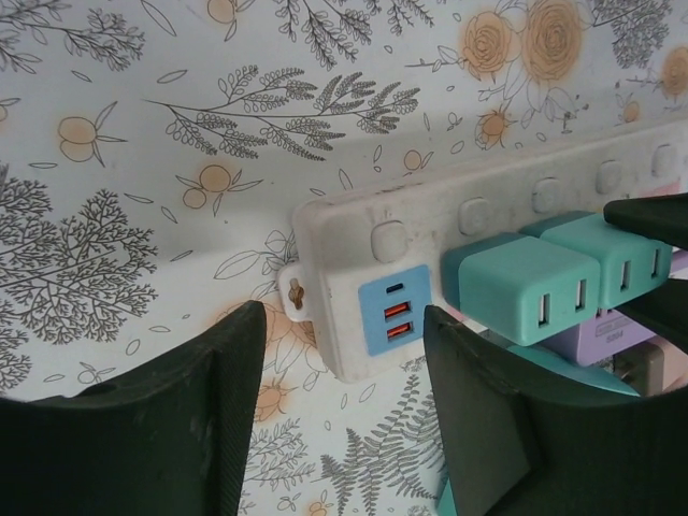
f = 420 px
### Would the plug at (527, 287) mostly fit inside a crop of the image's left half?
no

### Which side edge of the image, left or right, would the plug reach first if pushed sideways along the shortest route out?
right

